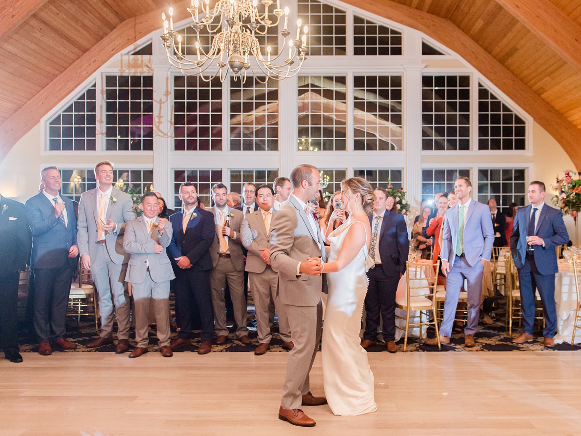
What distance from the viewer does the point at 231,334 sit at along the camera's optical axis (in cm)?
582

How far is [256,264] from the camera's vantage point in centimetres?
512

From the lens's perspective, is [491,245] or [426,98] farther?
[426,98]

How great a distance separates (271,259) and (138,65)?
30.8 feet

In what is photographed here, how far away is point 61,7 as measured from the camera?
896 cm

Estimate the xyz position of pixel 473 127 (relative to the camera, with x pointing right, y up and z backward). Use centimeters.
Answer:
(406, 200, -1111)

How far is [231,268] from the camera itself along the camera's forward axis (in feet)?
17.6

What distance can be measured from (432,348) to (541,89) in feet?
24.9

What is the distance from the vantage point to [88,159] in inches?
446

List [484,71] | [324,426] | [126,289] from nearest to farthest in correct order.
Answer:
[324,426], [126,289], [484,71]

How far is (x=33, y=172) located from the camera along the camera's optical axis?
1113 cm

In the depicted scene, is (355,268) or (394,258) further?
(394,258)

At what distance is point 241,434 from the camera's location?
3142mm

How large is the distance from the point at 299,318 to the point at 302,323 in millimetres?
41

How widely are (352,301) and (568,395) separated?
1.83 m

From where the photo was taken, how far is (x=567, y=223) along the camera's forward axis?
10.9m

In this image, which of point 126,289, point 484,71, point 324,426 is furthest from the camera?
point 484,71

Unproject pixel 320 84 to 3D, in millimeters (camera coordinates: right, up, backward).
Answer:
(662, 2950, -11213)

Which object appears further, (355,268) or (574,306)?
(574,306)

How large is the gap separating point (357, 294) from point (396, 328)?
228 centimetres

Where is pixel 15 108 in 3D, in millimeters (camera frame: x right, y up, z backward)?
(-5735, 2296, -10794)

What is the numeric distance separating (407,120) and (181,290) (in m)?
7.30

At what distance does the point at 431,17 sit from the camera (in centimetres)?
1078
